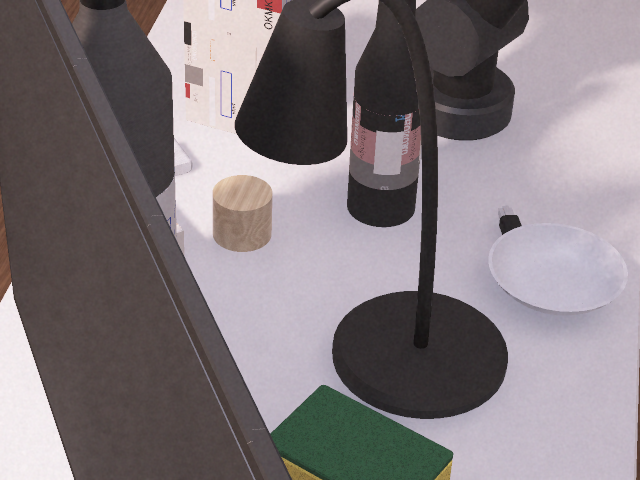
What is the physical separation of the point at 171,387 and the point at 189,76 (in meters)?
0.832

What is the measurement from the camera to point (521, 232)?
1236 millimetres

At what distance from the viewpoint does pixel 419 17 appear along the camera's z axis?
133.3cm

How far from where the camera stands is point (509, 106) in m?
1.379

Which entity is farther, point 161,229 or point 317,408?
point 317,408

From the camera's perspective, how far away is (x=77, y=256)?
70.9 cm

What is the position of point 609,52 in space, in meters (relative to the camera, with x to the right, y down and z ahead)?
(0.297, -0.192, 1.513)

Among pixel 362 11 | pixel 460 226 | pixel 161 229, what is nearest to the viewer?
pixel 161 229

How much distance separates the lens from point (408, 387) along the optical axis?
109.2cm

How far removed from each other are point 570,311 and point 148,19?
2.361 meters

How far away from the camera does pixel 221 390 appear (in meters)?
0.474

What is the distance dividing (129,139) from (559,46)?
66.0 cm

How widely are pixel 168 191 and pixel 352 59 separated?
48.1cm

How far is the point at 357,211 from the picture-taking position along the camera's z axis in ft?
4.171

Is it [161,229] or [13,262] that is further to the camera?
[13,262]

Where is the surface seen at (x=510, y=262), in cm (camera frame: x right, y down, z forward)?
(15.8, 1.9, 122.4)

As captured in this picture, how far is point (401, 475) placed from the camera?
3.305 ft

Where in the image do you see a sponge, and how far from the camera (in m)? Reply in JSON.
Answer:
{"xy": [354, 443], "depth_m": 1.029}
